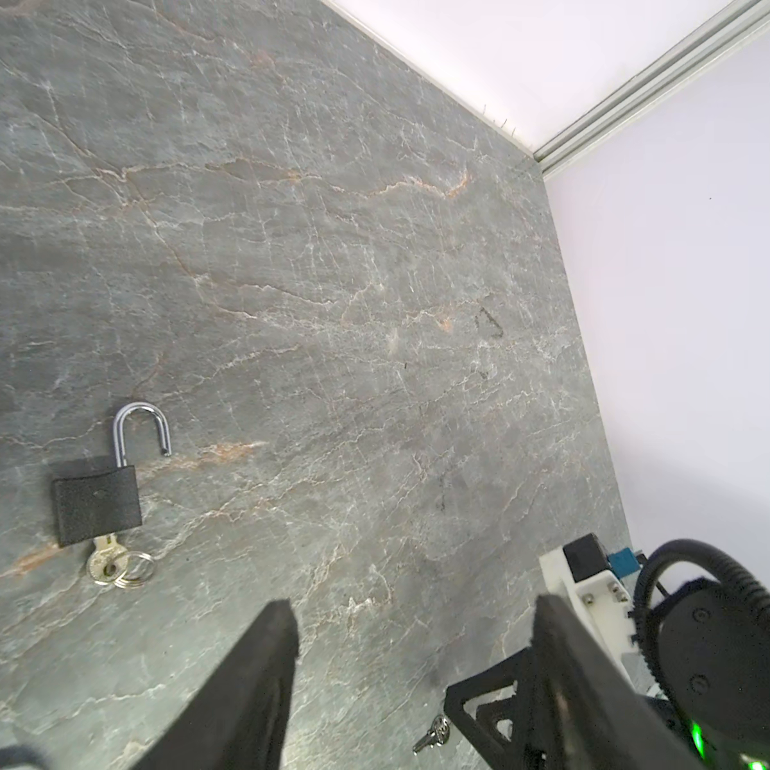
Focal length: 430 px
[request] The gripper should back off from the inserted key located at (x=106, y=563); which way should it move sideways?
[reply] right
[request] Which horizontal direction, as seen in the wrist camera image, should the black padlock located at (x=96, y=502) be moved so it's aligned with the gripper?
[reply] right
